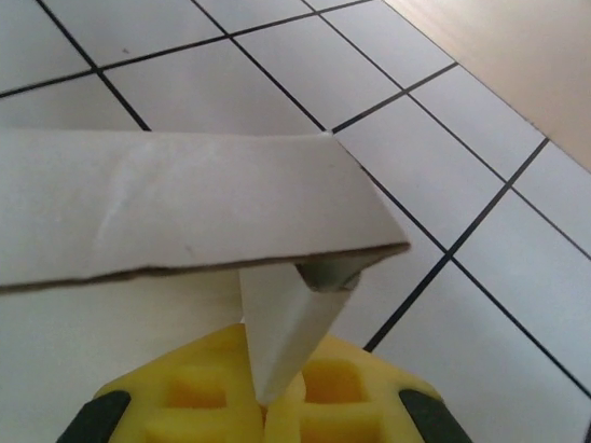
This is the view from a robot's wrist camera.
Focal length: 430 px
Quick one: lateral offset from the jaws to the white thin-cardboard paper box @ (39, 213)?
22 mm left, more or less.
